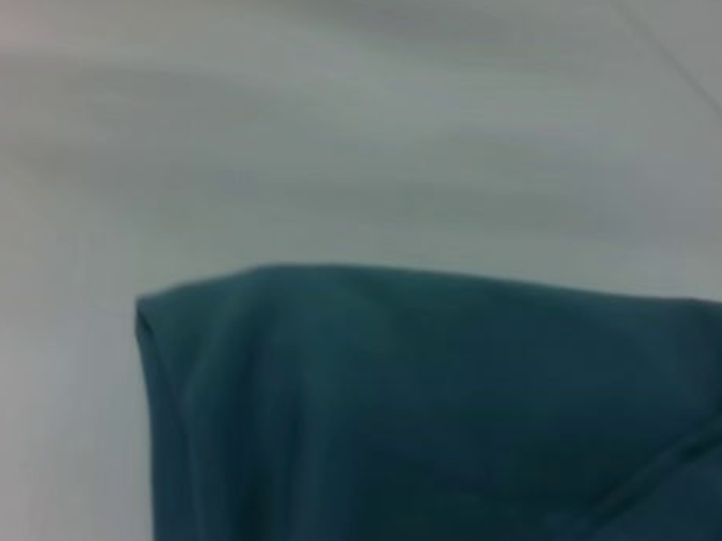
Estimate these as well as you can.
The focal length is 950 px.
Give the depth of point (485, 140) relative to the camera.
50.7 cm.
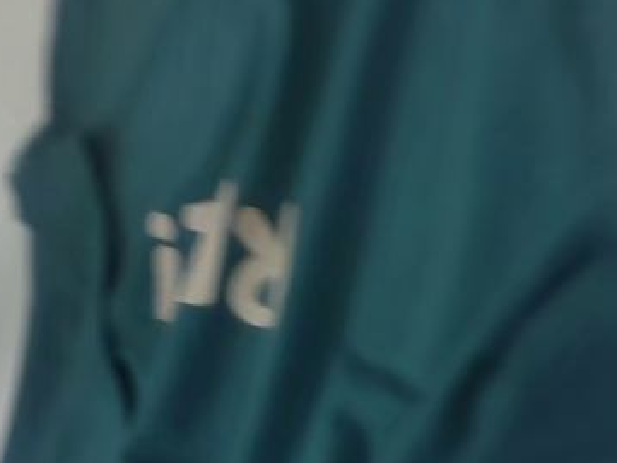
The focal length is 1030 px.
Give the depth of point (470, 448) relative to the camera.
29.8 cm.
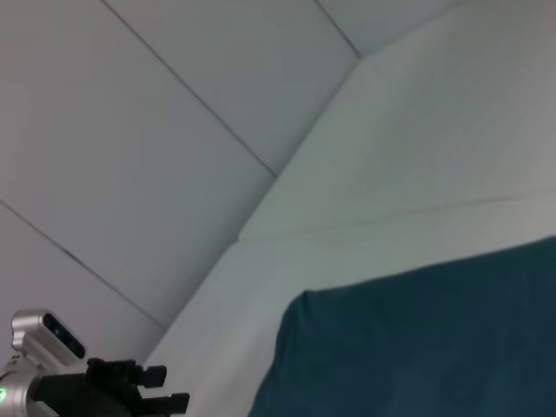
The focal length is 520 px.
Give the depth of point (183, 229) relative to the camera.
108.3 cm.
